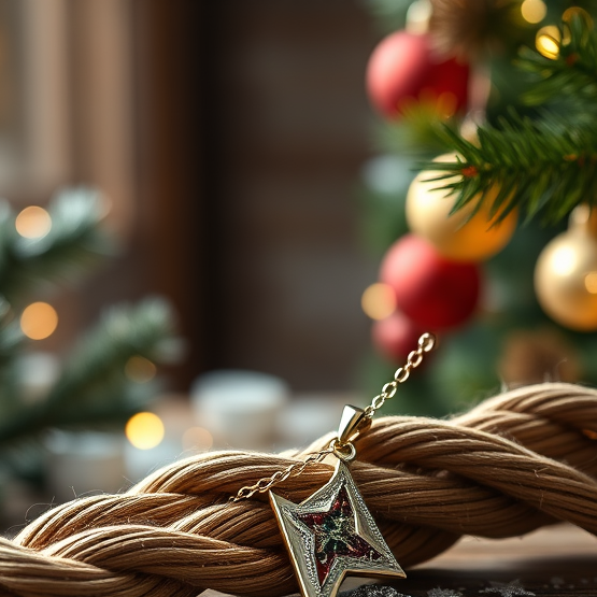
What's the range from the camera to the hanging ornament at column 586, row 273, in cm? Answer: 67.4
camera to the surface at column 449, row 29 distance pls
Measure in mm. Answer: 724
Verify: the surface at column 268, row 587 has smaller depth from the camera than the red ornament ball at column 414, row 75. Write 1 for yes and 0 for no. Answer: 1
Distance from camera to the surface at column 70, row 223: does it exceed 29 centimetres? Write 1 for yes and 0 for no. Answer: 1
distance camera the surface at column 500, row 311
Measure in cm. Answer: 87.7
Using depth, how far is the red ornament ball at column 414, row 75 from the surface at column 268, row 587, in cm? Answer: 38.3
